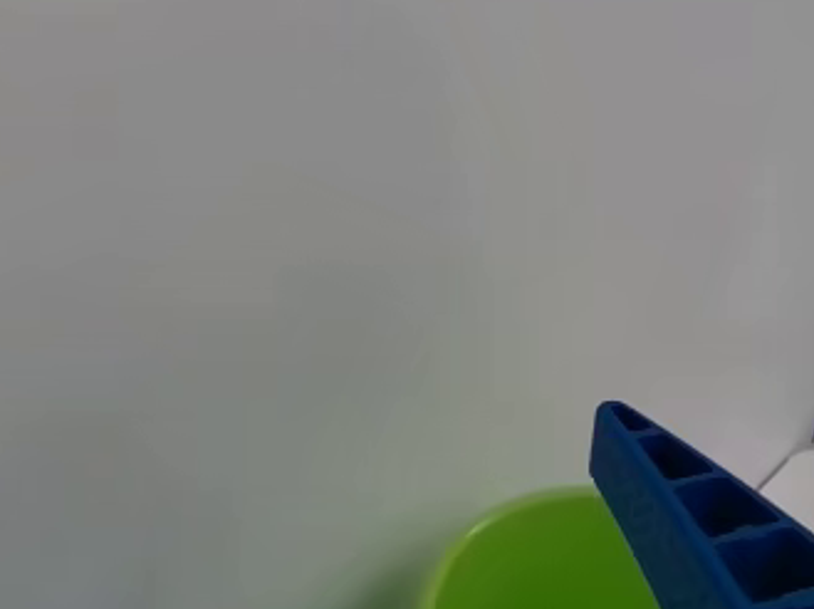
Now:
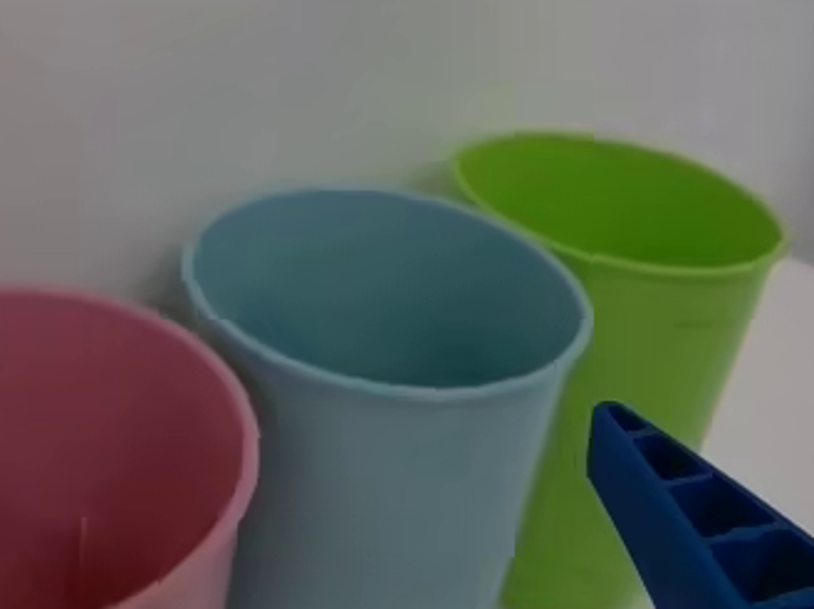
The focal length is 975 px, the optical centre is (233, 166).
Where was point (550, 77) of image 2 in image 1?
[558, 380]
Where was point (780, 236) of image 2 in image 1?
out of view
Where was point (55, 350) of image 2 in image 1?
out of view
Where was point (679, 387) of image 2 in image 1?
out of view
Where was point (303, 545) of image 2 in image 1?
out of view
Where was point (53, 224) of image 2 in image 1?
out of view
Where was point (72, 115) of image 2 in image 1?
out of view
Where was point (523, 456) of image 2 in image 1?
out of view
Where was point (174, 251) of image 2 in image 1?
out of view
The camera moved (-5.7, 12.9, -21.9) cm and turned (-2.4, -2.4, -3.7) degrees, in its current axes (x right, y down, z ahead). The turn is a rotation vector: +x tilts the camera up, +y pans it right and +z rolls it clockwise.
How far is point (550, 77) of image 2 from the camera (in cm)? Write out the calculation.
Match in image 1: (558, 380)
Lens distortion: small
With the camera's turn undone = (558, 380) rotated by (2.4, 2.4, 3.7) degrees = (588, 362)
Disparity in y = 362 − 77 = 285 px
Pixels from centre = 362 − 166 = 196 px
Depth = (focal length × move down − pixels from centre × move ahead) ÷ disparity = (975 × 12.9 − 196 × (-21.9)) ÷ 285 = (12577.5 − (-4292.4)) ÷ 285 = 16869.9 ÷ 285 = 59.2 cm
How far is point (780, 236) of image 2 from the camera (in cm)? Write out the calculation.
Match in image 1: out of view, so can't triangulate
Depth ≈ 46.1 cm
